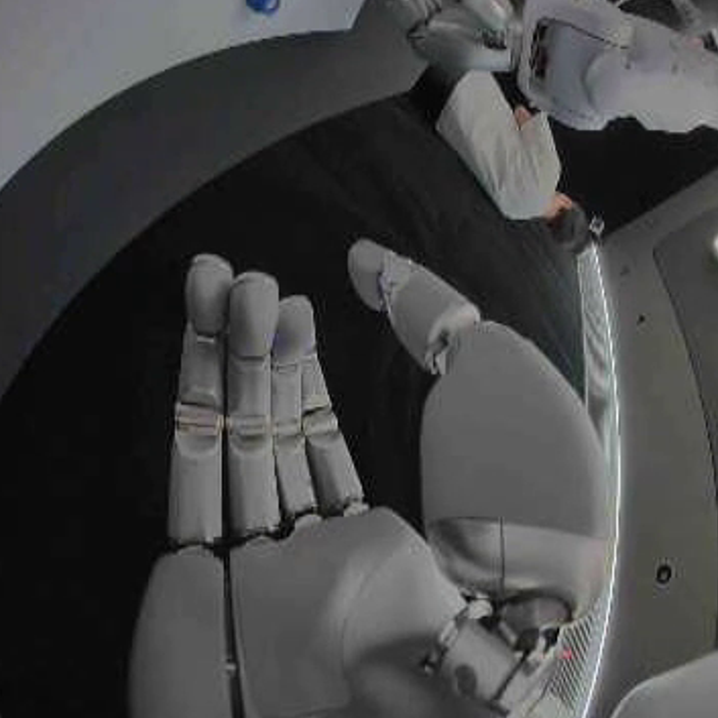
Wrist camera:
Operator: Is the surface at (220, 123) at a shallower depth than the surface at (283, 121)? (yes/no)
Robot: Yes.
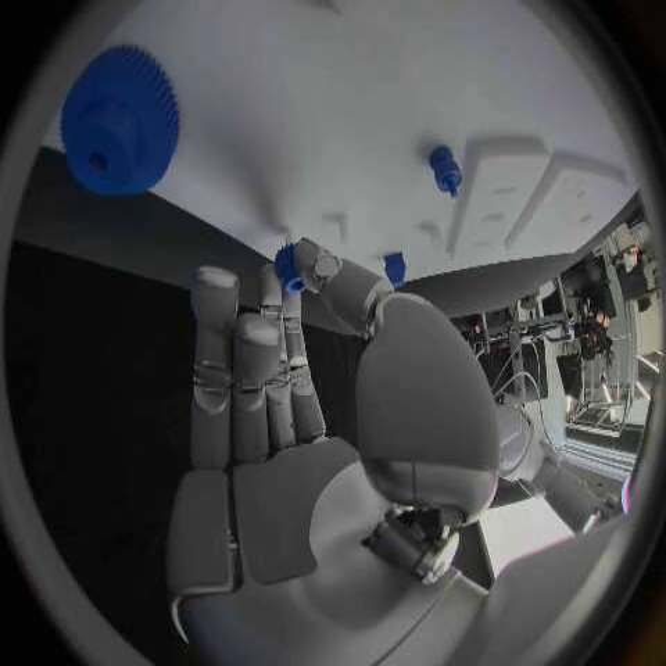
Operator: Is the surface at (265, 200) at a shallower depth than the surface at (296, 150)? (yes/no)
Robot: No.
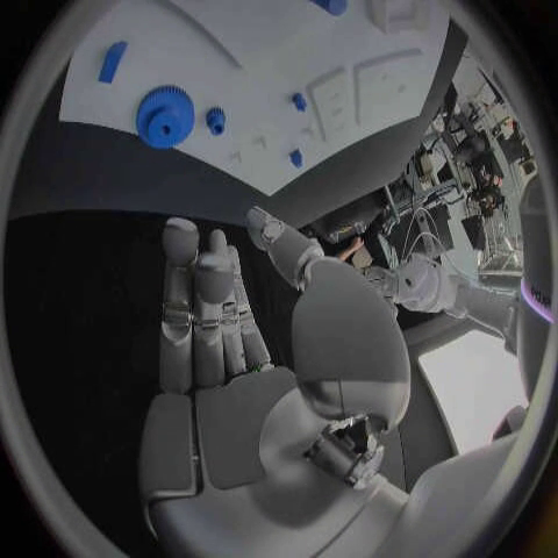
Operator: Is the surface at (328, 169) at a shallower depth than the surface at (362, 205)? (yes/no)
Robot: Yes.
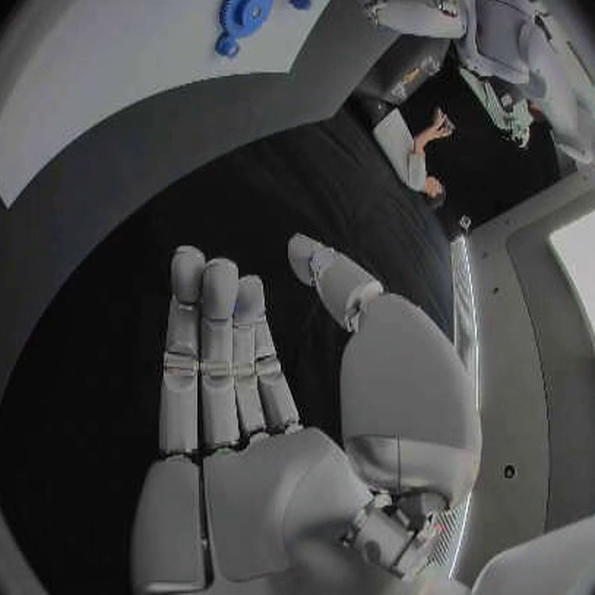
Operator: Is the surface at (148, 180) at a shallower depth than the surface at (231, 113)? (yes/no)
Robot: Yes.
